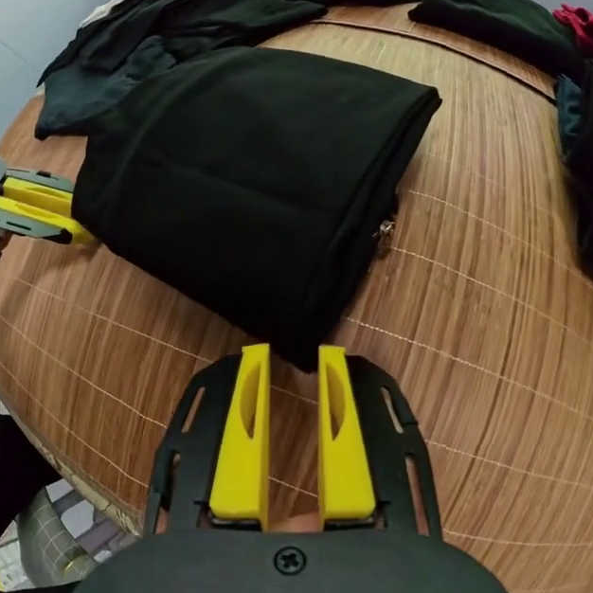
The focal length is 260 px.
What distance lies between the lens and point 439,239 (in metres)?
0.20

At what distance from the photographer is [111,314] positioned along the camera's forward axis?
0.23 meters

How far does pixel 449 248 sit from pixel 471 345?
0.08 meters

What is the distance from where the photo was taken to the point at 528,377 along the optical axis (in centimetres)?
16.3

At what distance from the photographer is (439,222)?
0.21 m

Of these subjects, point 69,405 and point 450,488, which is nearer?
point 450,488

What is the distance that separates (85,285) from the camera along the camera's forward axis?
24.8 centimetres

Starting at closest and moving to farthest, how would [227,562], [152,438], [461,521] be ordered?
[227,562], [461,521], [152,438]

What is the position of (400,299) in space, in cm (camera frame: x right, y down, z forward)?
(7.9, 0.0, 19.6)

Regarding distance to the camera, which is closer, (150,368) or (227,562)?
(227,562)

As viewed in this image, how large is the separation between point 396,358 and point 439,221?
0.408 ft

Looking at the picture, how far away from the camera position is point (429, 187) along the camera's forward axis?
21.9 centimetres

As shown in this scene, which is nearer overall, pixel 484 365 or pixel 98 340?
pixel 484 365

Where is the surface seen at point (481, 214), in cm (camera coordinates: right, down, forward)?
(16.5, -8.3, 20.6)

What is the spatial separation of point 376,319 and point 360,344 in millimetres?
22

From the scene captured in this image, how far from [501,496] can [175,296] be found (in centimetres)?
33.6

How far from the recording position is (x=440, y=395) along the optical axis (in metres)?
0.17

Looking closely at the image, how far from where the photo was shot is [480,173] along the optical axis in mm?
218

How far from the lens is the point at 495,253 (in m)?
0.20

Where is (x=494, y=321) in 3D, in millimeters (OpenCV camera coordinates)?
(160, 12, 180)

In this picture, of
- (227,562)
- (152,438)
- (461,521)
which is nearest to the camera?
(227,562)

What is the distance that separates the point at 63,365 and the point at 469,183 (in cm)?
46.4

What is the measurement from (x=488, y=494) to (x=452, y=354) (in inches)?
4.89
